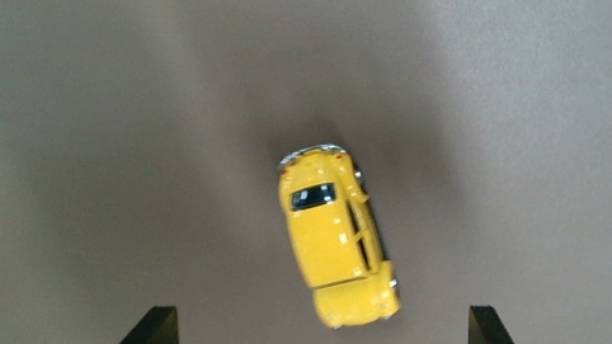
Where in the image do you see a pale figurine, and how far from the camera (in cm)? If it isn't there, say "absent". absent
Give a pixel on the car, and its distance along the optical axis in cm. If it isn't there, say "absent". (333, 251), 26.2 cm
